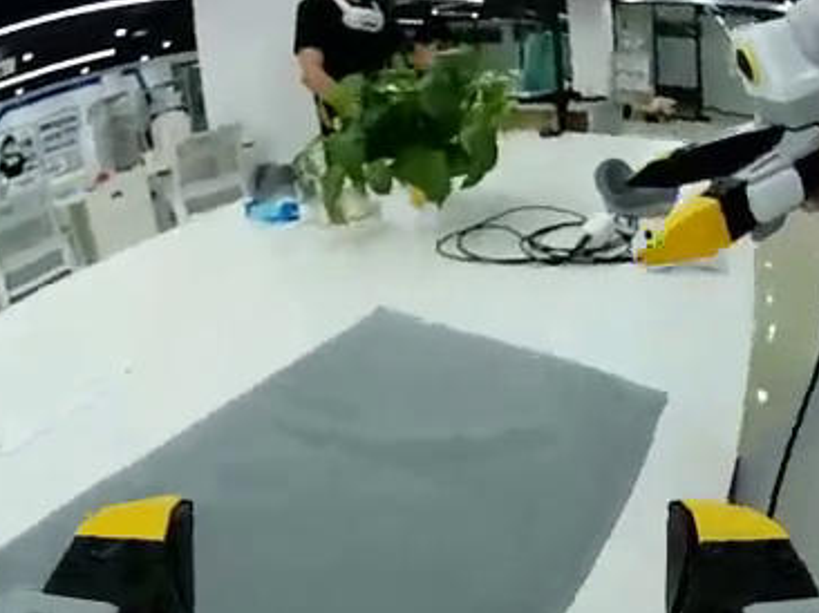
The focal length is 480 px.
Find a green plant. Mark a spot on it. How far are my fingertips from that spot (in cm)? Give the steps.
Where the fingertips would meet: at (442, 473), depth ≈ 12.4 cm
Green plant: at (419, 128), depth ≈ 69.9 cm
Forward = object depth − fingertip depth = 69.9 − 12.4 = 57.5 cm
Right of the fingertips ≈ -4.6 cm
Down from the fingertips ≈ -29.9 cm
Distance = √(forward² + right² + down²) = √(57.5² + (-4.6)² + (-29.9)²) = 65.0 cm
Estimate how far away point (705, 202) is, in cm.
21.4
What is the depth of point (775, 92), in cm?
20.6
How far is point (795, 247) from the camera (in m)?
2.509
